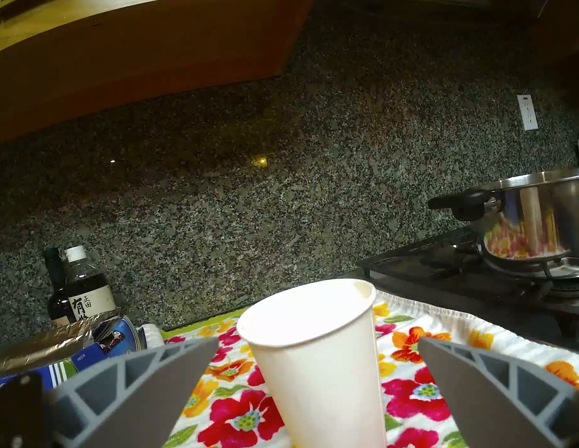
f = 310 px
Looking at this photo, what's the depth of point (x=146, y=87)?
0.579 metres
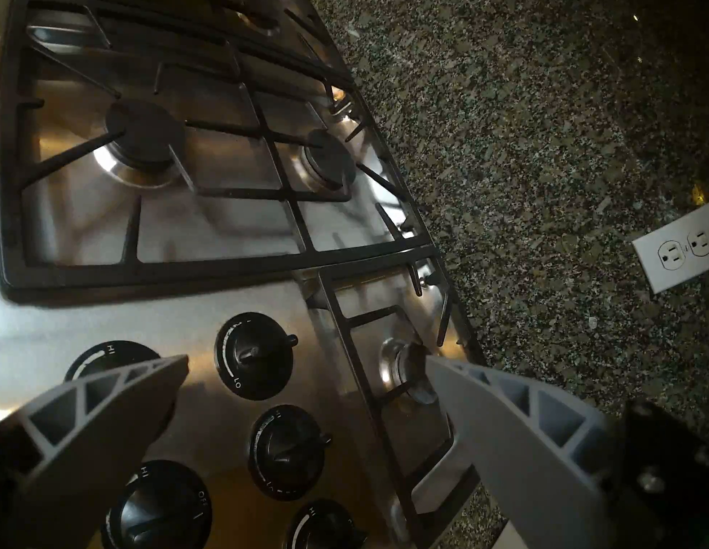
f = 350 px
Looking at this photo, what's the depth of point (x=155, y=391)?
0.084 metres
